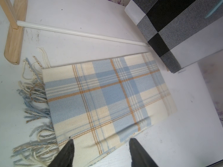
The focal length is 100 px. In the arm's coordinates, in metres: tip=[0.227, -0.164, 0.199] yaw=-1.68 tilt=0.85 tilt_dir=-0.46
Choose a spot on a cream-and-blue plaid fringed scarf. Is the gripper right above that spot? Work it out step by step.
Cream-and-blue plaid fringed scarf: at (106, 94)
Spot straight below the gripper: (77, 129)
Error right in the image ≈ 0.079 m
Error up in the image ≈ 0.091 m
Image right, in the arm's axes = (cos(yaw), sin(yaw)) = (cos(-1.68), sin(-1.68)) = (-0.109, -0.994)
Image up, in the arm's axes = (-sin(yaw), cos(yaw)) = (0.994, -0.109)
Move = error right × image right + error up × image up = 0.079 × (-0.109, -0.994) + 0.091 × (0.994, -0.109) = (0.082, -0.088) m
Target = tip + move = (0.227, -0.164) + (0.082, -0.088) = (0.309, -0.252) m
Length of the move = √(0.082² + (-0.088)²) = 0.120 m
Lined up (within 0.02 m)? 0.120 ≥ 0.02, so no
